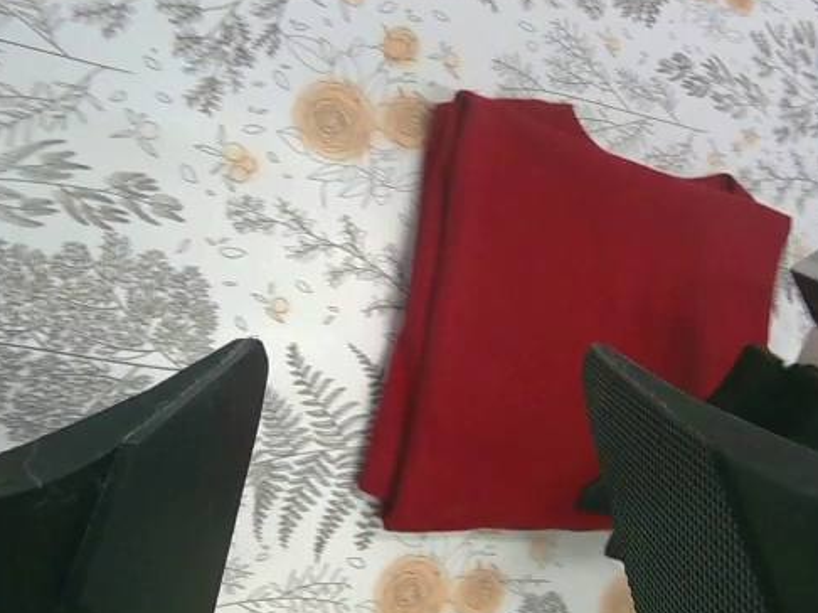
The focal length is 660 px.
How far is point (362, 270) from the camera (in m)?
0.323
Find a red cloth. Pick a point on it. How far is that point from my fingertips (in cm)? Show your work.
Where the fingertips would meet: at (418, 359), depth ~ 14.9 cm
Red cloth: at (559, 246), depth ~ 35.0 cm
Ahead = object depth - fingertip depth = 35.0 - 14.9 = 20.1 cm
Right of the fingertips ~ 7.3 cm
Down from the fingertips ~ -3.5 cm
Straight-line distance = sqrt(ahead**2 + right**2 + down**2) = sqrt(20.1**2 + 7.3**2 + (-3.5)**2) = 21.7 cm
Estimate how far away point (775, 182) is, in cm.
46.7
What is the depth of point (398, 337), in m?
0.329
